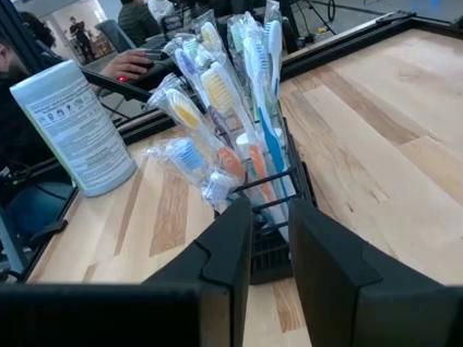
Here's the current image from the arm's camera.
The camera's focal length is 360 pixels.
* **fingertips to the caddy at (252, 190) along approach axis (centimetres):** 13.0
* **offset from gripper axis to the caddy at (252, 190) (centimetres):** 0.1 right and 5.8 down
